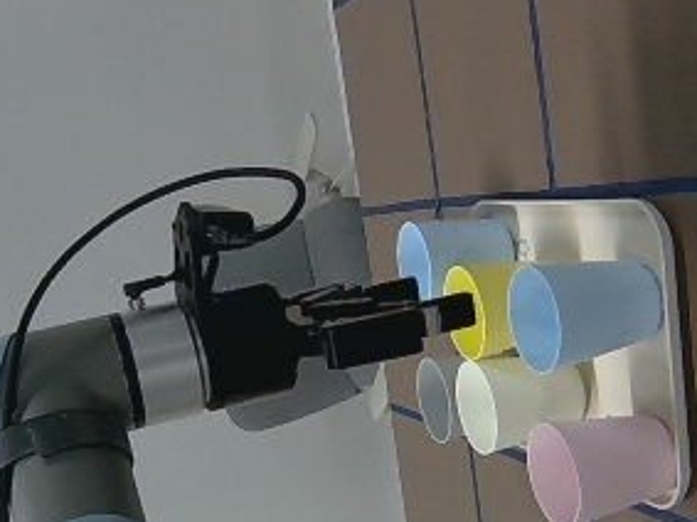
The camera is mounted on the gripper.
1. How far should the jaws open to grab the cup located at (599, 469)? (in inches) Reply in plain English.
In reality, the cup located at (599, 469) is 2.6 inches wide.
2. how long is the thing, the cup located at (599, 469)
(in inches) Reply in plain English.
End to end, the cup located at (599, 469) spans about 3.9 inches.
